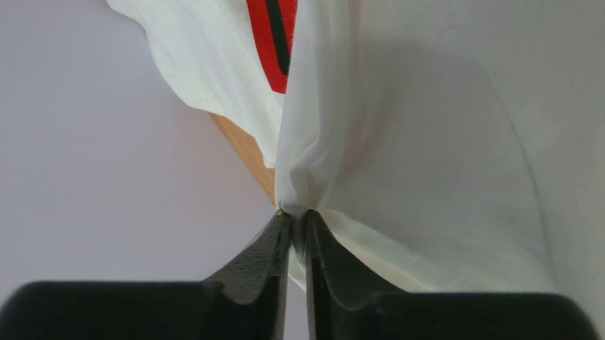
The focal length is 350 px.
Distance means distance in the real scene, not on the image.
- Give an estimate of the distance between the spot at pixel (78, 254) and the spot at pixel (49, 198). Reply in plain English.
- The spot at pixel (78, 254) and the spot at pixel (49, 198) sit about 8.5 centimeters from each other.
- camera to the spot at pixel (49, 198) distance pls
Reply in plain English.
- Measured from the camera, the spot at pixel (49, 198) is 36.8 centimeters away.
- How far does the spot at pixel (78, 254) lie from the point of view of this shot? Reply in plain English.
- The z-distance from the camera to the spot at pixel (78, 254) is 41.4 centimeters.
- Using depth, how far is the spot at pixel (426, 30) from the spot at pixel (575, 31)? Reply in plain English.
- The Euclidean distance from the spot at pixel (426, 30) to the spot at pixel (575, 31) measures 4.4 centimeters.
- How much larger is the depth of the spot at pixel (13, 21) than that of the spot at pixel (575, 31)? Reply in plain English.
- Depth-wise, the spot at pixel (13, 21) exceeds the spot at pixel (575, 31) by 20.5 centimeters.
